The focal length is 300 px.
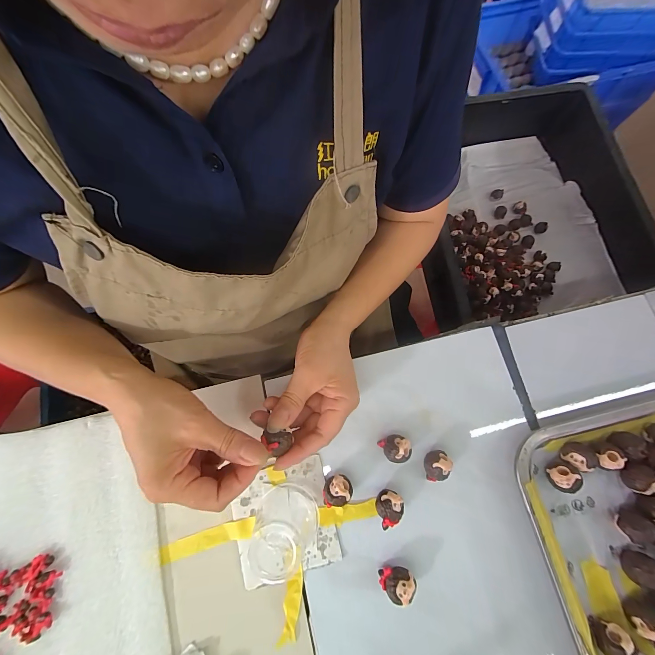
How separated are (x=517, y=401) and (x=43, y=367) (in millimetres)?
419

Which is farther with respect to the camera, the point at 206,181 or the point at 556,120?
the point at 556,120

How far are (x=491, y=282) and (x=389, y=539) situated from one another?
52.4 centimetres

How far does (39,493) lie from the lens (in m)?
0.279

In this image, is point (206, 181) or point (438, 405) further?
point (438, 405)

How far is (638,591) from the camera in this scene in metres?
0.262

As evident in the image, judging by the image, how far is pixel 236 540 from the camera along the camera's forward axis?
10.72 inches

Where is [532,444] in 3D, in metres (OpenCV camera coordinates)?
(0.189, 0.108, 0.275)

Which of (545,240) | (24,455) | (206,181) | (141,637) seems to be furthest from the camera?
(545,240)

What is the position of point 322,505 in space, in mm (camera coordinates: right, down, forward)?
(-5, 165, 276)

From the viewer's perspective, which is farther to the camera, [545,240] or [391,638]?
[545,240]

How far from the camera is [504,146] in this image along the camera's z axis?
736mm

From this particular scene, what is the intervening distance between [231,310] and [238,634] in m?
0.282

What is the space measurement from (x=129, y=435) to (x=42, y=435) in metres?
0.173

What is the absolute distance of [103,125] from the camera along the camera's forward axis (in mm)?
152

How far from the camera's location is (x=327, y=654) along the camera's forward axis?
10.05 inches

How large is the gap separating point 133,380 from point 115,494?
0.148 m

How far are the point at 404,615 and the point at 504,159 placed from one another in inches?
35.02

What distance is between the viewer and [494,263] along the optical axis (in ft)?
2.059

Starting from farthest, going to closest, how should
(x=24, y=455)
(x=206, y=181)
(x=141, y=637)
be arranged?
(x=24, y=455), (x=141, y=637), (x=206, y=181)

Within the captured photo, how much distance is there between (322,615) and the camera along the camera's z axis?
0.262m

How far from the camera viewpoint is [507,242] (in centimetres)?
65.9

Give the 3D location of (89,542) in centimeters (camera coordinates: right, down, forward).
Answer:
(-21.4, 19.3, 26.8)
